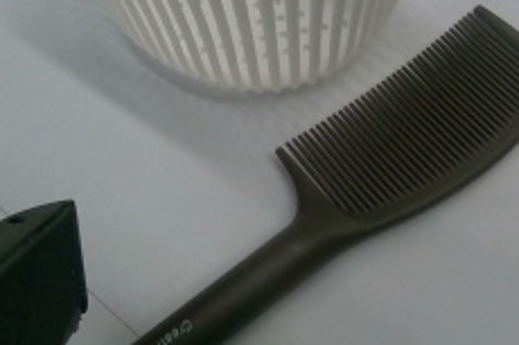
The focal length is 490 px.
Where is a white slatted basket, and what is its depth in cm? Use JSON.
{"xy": [251, 3], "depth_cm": 13.7}
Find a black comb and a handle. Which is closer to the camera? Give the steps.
Black comb: pixel (405, 145), depth ≈ 17.9 cm
Handle: pixel (192, 332), depth ≈ 15.7 cm
Compare the depths: 15.7 < 17.9
Closer to the camera: handle
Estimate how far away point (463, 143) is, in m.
0.176
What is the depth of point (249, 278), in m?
0.162
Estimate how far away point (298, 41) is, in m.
0.157
